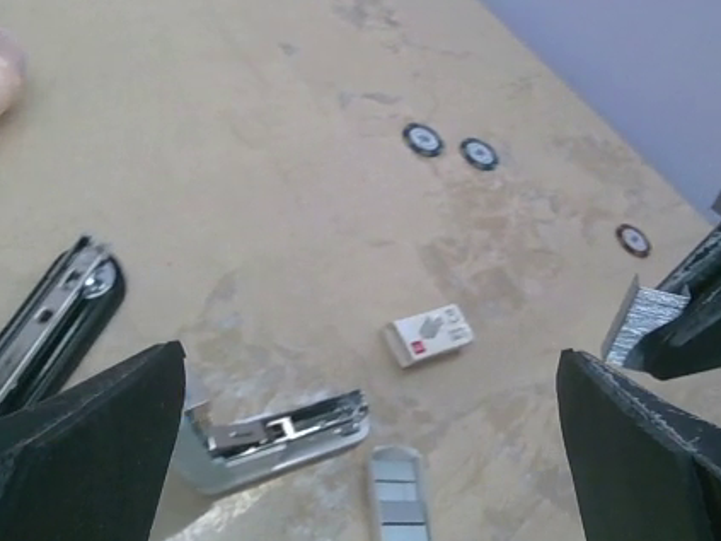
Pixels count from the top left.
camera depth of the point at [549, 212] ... 23.8 in
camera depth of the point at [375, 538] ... 14.0 in
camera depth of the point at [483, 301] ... 19.7 in
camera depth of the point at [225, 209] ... 18.0 in
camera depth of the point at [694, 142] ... 28.7 in
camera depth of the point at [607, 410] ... 4.4 in
